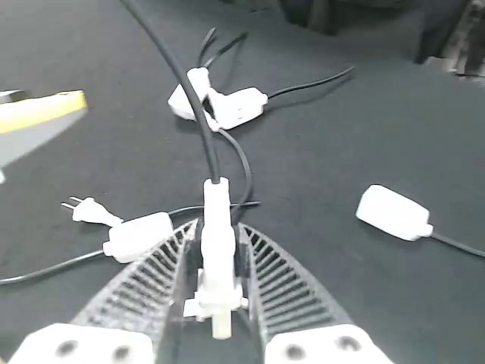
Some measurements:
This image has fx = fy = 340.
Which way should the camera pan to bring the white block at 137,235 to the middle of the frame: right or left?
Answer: left
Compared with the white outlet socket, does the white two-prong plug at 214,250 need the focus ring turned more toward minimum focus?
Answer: yes
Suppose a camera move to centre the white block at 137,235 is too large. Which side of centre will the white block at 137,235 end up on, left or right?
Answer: right
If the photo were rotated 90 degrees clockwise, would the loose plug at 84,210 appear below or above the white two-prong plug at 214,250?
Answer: above
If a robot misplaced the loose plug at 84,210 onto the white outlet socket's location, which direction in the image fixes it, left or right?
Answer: left
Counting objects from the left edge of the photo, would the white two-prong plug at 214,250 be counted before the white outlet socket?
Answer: yes
